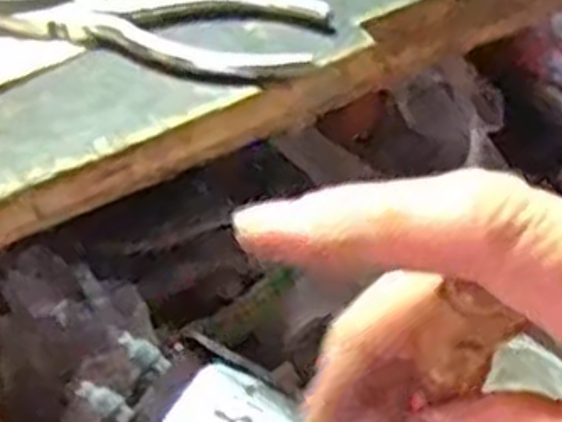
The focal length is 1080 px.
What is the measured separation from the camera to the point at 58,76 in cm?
40.3

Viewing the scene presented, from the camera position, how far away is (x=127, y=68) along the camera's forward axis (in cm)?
40.2

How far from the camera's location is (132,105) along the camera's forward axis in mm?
383

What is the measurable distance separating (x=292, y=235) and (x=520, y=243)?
44 mm

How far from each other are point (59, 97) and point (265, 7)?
0.08 meters

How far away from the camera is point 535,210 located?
0.673 ft

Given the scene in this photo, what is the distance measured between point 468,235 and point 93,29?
0.24m

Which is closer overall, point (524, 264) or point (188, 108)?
point (524, 264)

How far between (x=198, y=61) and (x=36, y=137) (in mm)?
66

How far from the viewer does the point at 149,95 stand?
386mm

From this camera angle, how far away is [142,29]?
0.41 metres

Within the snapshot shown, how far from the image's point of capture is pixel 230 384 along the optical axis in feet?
1.16

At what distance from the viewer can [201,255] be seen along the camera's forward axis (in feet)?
1.64

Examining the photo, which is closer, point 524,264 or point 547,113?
point 524,264

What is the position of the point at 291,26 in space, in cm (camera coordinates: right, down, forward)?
(0.4, -7.0, 41.3)

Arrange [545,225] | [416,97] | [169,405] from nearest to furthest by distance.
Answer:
[545,225]
[169,405]
[416,97]

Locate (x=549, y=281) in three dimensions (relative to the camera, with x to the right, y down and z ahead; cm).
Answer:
(5.0, 1.3, 20.5)

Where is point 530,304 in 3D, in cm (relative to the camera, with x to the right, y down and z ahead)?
(4.8, 1.8, 20.8)

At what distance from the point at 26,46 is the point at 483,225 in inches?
10.09

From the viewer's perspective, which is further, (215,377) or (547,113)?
(547,113)

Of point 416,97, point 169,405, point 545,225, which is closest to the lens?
point 545,225

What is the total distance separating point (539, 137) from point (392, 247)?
0.40 meters

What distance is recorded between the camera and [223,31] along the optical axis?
413 mm
